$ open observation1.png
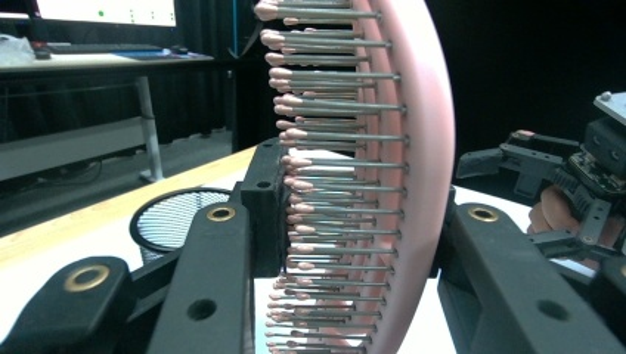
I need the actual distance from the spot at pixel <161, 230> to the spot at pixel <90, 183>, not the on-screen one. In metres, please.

1.902 meters

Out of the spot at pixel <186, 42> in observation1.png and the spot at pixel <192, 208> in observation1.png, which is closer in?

The spot at pixel <192, 208> in observation1.png

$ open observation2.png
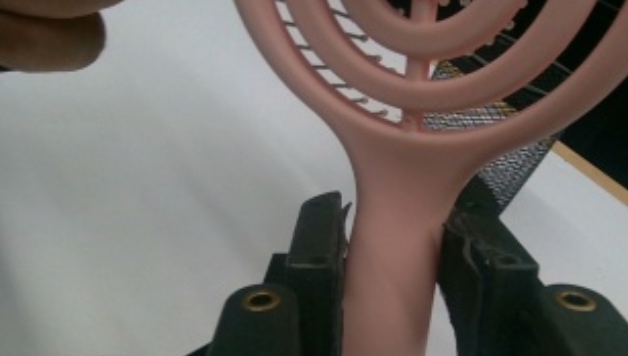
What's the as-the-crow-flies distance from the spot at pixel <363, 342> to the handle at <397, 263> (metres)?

0.017 meters

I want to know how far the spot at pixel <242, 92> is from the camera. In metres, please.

0.318 meters

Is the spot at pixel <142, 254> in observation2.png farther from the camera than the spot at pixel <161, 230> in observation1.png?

No

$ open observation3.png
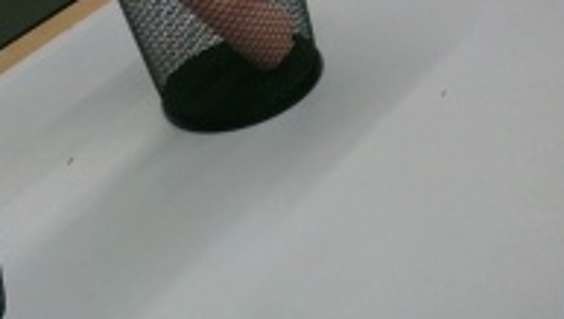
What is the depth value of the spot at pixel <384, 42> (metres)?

0.324 meters

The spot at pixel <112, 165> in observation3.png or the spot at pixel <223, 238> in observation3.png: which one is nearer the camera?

The spot at pixel <223, 238> in observation3.png

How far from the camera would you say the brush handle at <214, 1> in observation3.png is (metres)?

0.262 meters

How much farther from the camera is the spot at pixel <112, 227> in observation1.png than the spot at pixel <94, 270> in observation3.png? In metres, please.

0.143 meters

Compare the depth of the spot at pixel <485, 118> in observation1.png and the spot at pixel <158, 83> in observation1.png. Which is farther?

The spot at pixel <158, 83> in observation1.png

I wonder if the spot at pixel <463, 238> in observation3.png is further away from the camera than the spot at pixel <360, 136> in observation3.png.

No

